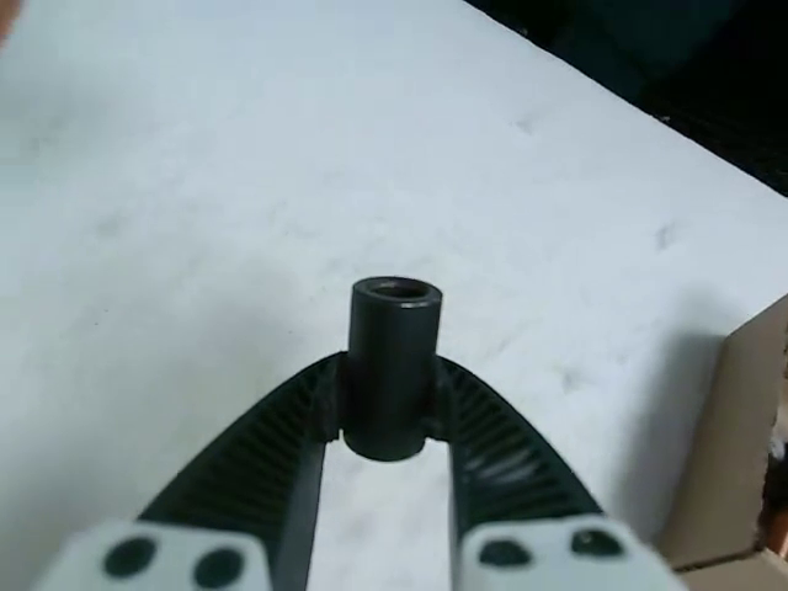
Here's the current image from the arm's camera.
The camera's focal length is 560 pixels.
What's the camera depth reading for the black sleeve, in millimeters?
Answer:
Around 119 mm.
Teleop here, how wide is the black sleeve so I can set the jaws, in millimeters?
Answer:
I'd estimate 20 mm.
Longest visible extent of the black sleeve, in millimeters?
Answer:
Roughly 42 mm.
